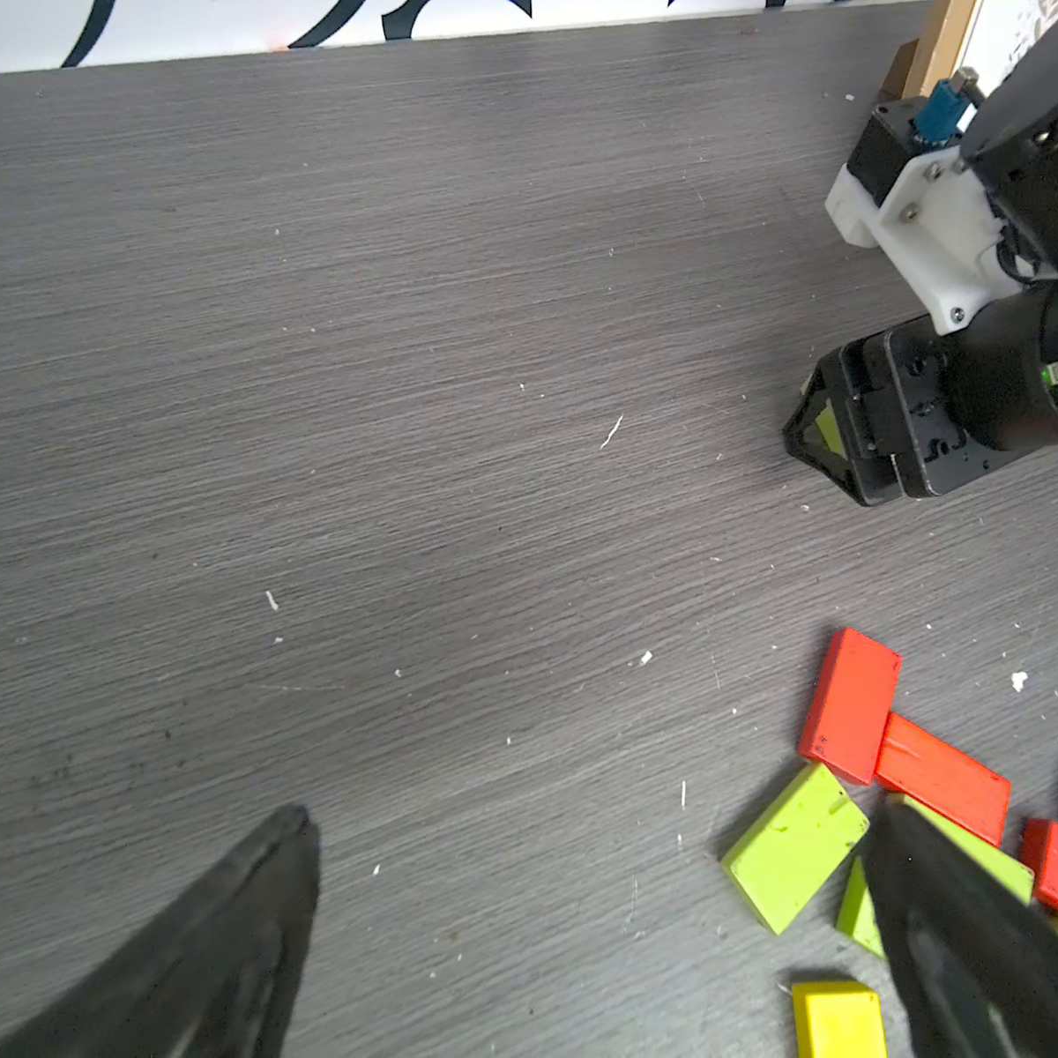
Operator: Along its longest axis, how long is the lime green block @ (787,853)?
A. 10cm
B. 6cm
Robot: B.
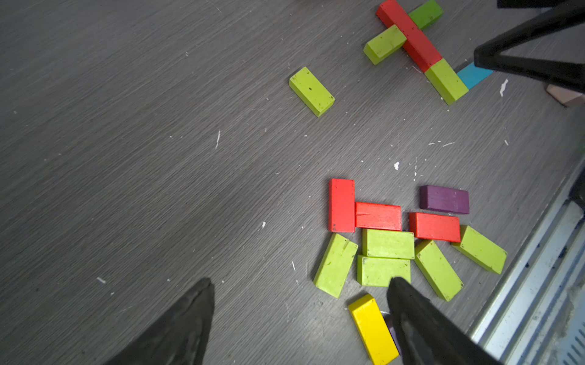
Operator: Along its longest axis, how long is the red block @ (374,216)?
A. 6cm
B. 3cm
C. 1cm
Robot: A.
